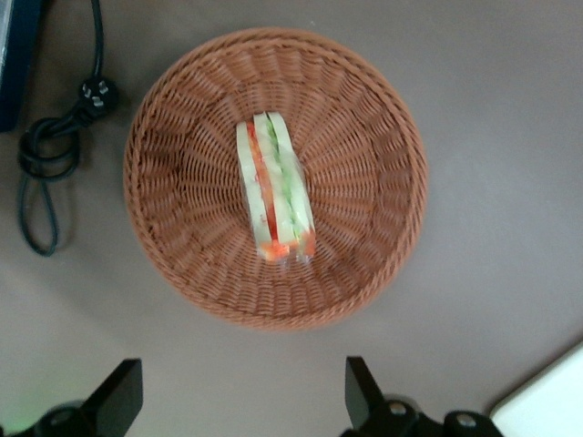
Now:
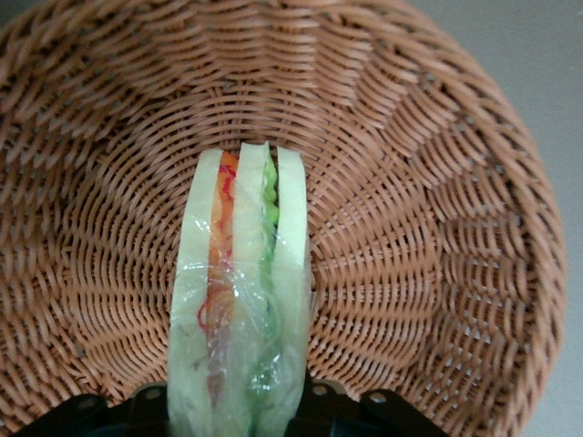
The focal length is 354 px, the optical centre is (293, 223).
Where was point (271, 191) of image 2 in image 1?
[272, 132]
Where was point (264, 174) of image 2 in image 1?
[266, 125]
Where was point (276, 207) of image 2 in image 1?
[275, 136]
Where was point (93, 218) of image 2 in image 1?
[189, 171]
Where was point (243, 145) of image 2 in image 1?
[254, 115]
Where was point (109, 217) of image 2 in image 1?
[197, 168]
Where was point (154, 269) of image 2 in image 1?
[224, 192]
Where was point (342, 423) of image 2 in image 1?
on the gripper
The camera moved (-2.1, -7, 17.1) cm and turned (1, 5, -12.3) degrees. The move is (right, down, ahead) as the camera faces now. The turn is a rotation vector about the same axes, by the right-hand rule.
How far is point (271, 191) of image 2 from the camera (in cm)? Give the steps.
In image 1: (272, 132)
Lens distortion: small
Corrected for the turn = (272, 132) rotated by (-1, -5, 12.3) degrees = (261, 132)
Disparity in y = 132 − 191 = -59 px
Pixels from centre = 132 − 223 = -91 px
Depth = (focal length × move down − pixels from centre × move ahead) ÷ disparity = (354 × (-7) − (-91) × 17.1) ÷ (-59) = (-2478 − (-1556.1)) ÷ (-59) = -921.9 ÷ (-59) = 15.6 cm
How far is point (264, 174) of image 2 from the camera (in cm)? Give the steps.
In image 1: (266, 125)
Lens distortion: small
Corrected for the turn = (266, 125) rotated by (-1, -5, 12.3) degrees = (256, 124)
Disparity in y = 124 − 174 = -50 px
Pixels from centre = 124 − 223 = -99 px
Depth = (focal length × move down − pixels from centre × move ahead) ÷ disparity = (354 × (-7) − (-99) × 17.1) ÷ (-50) = (-2478 − (-1692.9)) ÷ (-50) = -785.1 ÷ (-50) = 15.7 cm
